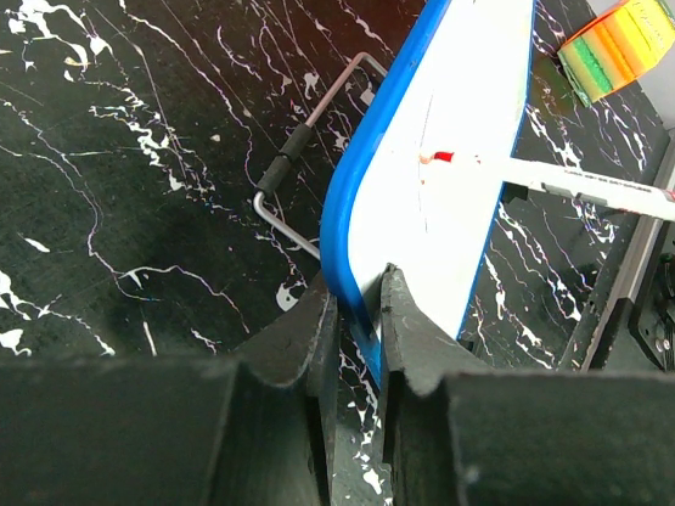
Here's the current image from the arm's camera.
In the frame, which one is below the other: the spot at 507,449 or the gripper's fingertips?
the spot at 507,449
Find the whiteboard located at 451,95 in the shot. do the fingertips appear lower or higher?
lower
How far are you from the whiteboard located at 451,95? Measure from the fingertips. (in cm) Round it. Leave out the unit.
8
